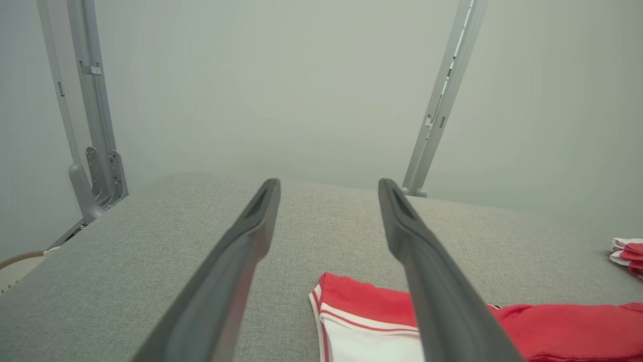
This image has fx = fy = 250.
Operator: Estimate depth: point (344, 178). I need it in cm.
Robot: about 84.1 centimetres
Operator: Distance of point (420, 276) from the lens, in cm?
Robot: about 6.7 centimetres
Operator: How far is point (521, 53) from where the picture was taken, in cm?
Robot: about 67.6 centimetres
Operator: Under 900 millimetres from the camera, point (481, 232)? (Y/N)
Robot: Y
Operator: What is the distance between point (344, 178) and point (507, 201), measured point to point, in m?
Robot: about 0.614 metres
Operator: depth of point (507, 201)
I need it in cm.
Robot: about 88.7 centimetres
